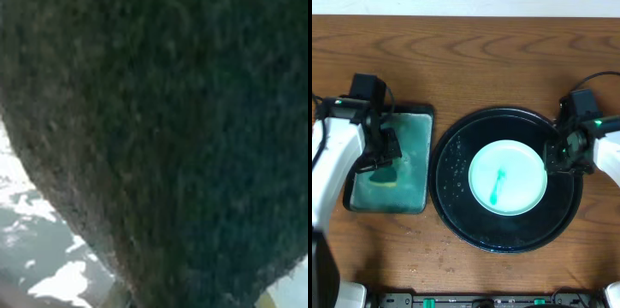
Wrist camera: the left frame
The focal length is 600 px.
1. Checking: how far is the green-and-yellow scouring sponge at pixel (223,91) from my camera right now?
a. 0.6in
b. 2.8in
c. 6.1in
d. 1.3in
b
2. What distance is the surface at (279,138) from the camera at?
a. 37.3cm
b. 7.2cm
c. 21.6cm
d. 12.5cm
b
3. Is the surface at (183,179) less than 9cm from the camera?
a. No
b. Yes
b
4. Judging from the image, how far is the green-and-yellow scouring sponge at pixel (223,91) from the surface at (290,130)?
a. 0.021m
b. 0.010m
b
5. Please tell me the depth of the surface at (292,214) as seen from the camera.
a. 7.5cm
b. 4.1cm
a
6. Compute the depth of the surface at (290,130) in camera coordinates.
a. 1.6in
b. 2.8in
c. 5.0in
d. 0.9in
b
